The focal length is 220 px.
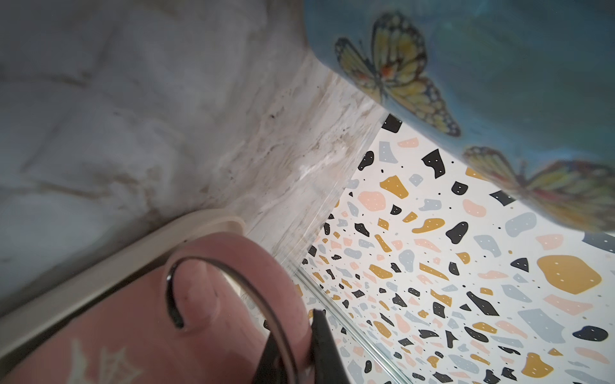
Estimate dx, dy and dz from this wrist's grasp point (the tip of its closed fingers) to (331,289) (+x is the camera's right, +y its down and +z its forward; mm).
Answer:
(103, 251, 703)

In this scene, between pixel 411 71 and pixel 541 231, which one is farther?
pixel 541 231

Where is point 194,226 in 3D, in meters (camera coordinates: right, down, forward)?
(-0.051, 0.011, 0.102)

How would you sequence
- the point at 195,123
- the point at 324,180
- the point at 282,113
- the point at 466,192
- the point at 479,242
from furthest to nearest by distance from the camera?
the point at 479,242
the point at 466,192
the point at 324,180
the point at 282,113
the point at 195,123

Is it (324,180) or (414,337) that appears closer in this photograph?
(324,180)

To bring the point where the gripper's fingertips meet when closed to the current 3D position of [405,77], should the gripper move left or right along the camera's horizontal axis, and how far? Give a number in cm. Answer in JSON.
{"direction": "right", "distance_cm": 3.3}

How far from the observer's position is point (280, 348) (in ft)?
0.225

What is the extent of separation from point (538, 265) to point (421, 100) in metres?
0.426

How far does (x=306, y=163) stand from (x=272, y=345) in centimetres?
14.6

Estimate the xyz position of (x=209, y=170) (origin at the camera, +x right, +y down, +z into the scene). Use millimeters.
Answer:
(-45, -14, 103)

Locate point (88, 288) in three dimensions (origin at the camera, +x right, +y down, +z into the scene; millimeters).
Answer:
(-76, 28, 76)

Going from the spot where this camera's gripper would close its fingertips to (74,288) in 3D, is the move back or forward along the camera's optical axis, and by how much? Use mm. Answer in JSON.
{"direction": "back", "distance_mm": 19}

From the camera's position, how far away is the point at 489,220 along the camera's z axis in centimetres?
34.0

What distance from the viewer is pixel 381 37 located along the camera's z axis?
0.211 feet

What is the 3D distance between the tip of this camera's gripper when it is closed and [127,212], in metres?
0.083

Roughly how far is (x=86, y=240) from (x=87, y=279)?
0.013 metres

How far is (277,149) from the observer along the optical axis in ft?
0.456

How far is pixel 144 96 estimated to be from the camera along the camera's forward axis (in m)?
0.063

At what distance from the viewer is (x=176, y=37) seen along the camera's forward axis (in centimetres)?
6.0

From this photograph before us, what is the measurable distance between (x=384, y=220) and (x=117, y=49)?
0.487 meters

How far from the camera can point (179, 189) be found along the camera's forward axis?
0.317 feet

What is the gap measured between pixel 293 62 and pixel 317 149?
0.313ft

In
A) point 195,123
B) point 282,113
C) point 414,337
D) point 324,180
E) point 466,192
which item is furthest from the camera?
point 414,337

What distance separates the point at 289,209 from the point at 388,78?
17.9 centimetres

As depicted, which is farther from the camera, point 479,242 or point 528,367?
point 528,367

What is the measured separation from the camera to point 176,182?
9.3 centimetres

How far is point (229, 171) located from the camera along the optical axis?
0.116m
